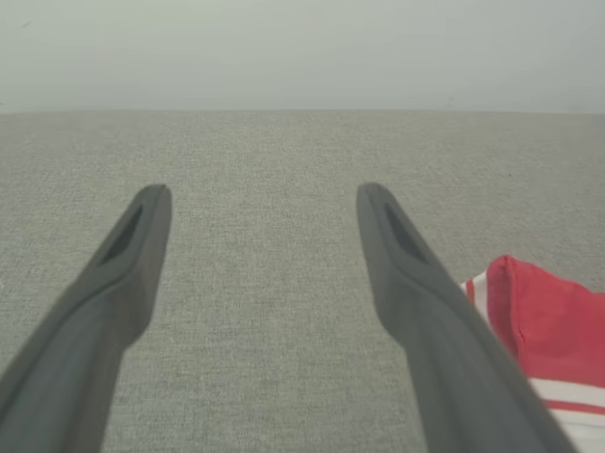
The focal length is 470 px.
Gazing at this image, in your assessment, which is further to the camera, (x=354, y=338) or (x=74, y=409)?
(x=354, y=338)

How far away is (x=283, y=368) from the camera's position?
239 mm

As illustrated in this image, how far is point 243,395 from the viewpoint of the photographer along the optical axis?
228 mm

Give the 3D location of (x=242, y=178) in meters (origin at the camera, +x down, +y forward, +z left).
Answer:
(-0.037, 0.360, 0.046)

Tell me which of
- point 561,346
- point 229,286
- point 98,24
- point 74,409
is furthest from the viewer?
point 98,24

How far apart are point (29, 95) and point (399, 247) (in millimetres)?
672

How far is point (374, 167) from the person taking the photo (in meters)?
0.381

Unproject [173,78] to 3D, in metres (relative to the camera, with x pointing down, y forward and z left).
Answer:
(-0.198, 0.609, 0.172)

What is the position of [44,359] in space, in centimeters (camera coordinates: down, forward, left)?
(1.8, 6.6, 3.5)

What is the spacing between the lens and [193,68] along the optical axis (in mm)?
603

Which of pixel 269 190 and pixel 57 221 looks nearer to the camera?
pixel 57 221

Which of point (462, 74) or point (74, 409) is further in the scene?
point (462, 74)

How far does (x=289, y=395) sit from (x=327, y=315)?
0.050 m

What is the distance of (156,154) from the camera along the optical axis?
15.20 inches

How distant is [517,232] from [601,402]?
12.6 centimetres

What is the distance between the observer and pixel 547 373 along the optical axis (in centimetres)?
23.4

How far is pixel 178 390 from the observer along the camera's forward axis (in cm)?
22.7

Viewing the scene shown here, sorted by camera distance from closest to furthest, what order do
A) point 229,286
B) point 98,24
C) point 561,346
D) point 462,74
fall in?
1. point 561,346
2. point 229,286
3. point 98,24
4. point 462,74

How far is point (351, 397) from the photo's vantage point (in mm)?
231

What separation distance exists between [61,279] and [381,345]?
0.596 ft

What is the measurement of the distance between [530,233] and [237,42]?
0.428m

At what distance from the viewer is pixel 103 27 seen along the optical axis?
0.560 meters

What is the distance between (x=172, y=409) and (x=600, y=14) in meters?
0.717
